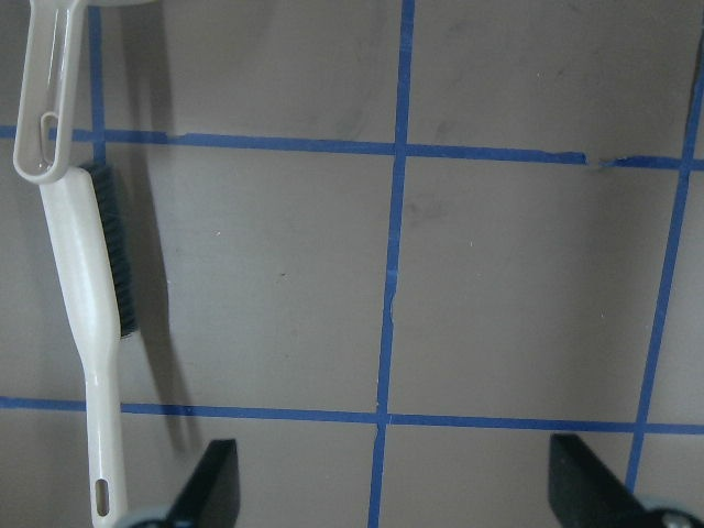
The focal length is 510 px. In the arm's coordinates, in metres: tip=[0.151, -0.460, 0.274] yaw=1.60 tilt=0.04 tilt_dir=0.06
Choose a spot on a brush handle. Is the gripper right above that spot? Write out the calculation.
Brush handle: pixel (72, 211)
Spot straight below the gripper: (368, 287)
Offset right in the image ≈ -0.217 m
Offset up in the image ≈ 0.070 m
Image right, in the arm's axes = (cos(yaw), sin(yaw)) = (cos(1.60), sin(1.60)) = (-0.029, 1.000)
Image up, in the arm's axes = (-sin(yaw), cos(yaw)) = (-1.000, -0.029)
Move = offset right × image right + offset up × image up = -0.217 × (-0.029, 1.000) + 0.070 × (-1.000, -0.029) = (-0.064, -0.219) m
New position = tip + move = (0.151, -0.460) + (-0.064, -0.219) = (0.087, -0.679) m
Distance to move = √((-0.064)² + (-0.219)²) = 0.228 m
Lined up (within 0.02 m)? 0.228 ≥ 0.02, so no
